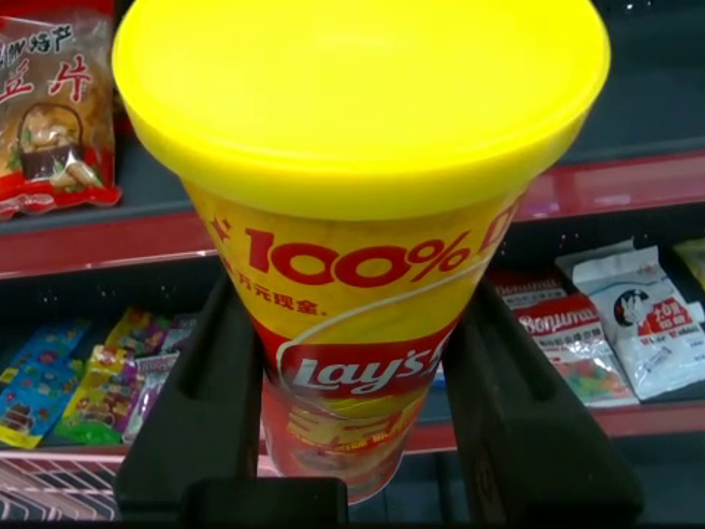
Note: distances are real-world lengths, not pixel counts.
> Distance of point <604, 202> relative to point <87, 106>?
roughly 46.6 cm
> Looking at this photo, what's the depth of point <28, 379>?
roughly 76.2 cm
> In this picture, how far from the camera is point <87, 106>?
roughly 43.8 cm
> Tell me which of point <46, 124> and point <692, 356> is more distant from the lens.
point <692, 356>
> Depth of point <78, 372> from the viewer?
roughly 78.2 cm
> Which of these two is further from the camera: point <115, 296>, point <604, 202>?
point <115, 296>
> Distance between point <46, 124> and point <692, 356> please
roughly 85.8 cm
